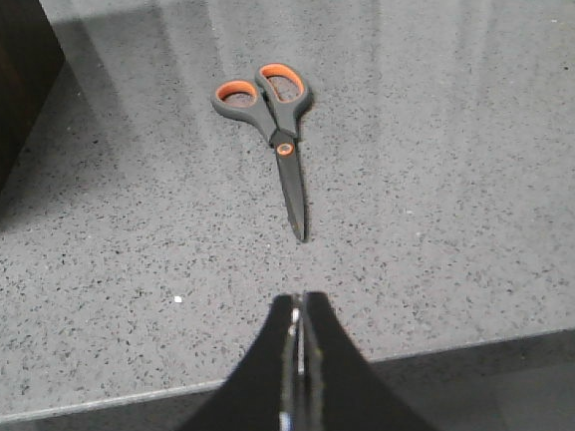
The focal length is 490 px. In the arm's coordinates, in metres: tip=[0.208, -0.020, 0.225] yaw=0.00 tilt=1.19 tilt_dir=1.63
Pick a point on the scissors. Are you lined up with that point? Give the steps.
Scissors: at (277, 132)
Spot straight below the gripper: below the image
Gap right in the image ≈ -0.028 m
Gap up in the image ≈ 0.233 m
Image right, in the arm's axes = (cos(yaw), sin(yaw)) = (cos(0.00), sin(0.00)) = (1.000, 0.000)
Image up, in the arm's axes = (-sin(yaw), cos(yaw)) = (0.000, 1.000)
Move = gap right × image right + gap up × image up = -0.028 × (1.000, 0.000) + 0.233 × (0.000, 1.000) = (-0.028, 0.233) m
New position = tip + move = (0.208, -0.020) + (-0.028, 0.233) = (0.180, 0.213) m
Distance to move = √((-0.028)² + 0.233²) = 0.235 m
Lined up (within 0.02 m)? 0.235 ≥ 0.02, so no
